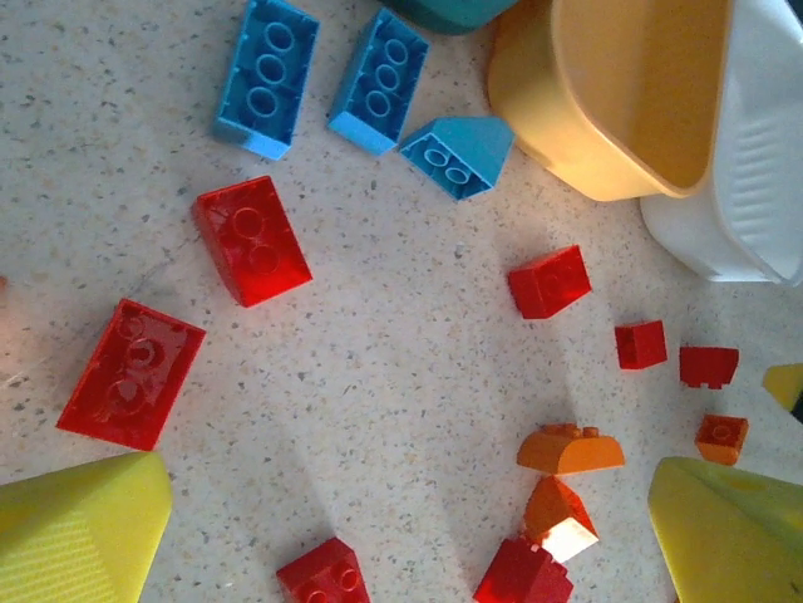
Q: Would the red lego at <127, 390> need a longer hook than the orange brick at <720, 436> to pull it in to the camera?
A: no
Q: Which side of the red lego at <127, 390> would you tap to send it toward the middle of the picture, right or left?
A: left
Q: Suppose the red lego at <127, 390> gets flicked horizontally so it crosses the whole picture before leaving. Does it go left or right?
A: right
